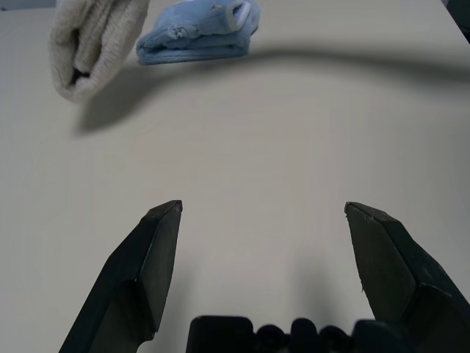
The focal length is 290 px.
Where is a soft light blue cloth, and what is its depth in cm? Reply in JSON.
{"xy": [193, 29], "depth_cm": 39.0}
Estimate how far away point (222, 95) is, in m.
0.334
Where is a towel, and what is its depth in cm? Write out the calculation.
Position in the image: (95, 33)
Opposite edges: (49, 50), (130, 50)
Size in pixels = 130 - 49 = 81 px
Real size ~ 7.2 cm
Depth = focal length * real size / size in pixels = 290 * 7.2 / 81 = 25.8 cm
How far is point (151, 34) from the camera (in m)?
0.413
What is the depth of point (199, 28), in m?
0.387
